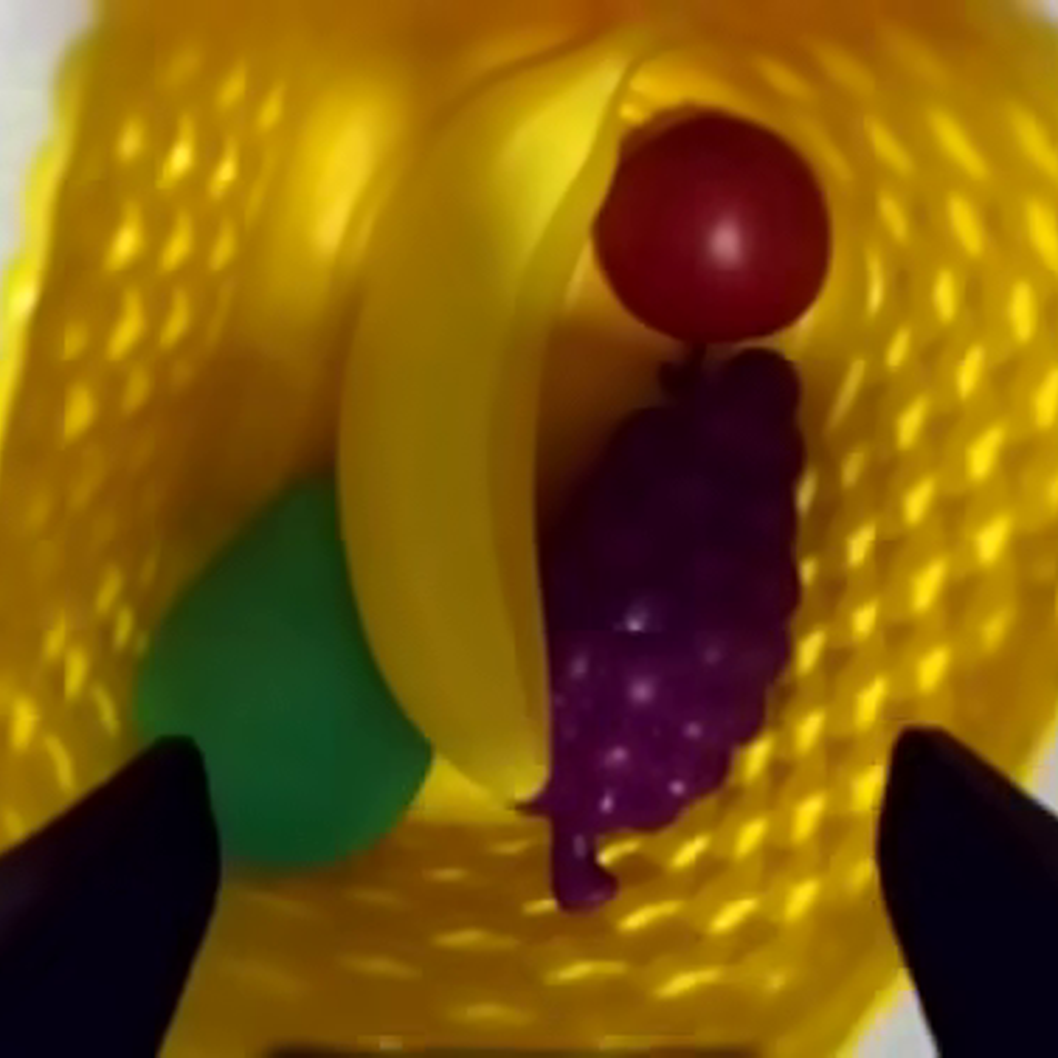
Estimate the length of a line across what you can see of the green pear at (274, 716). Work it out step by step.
Actual size ≈ 6.6 cm
Endpoints: (215, 559), (329, 862)
Size in the image = √((329 − 215)² + (862 − 559)²) = 324 px
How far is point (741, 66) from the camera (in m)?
0.203
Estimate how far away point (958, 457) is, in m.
0.215
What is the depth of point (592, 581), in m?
0.213
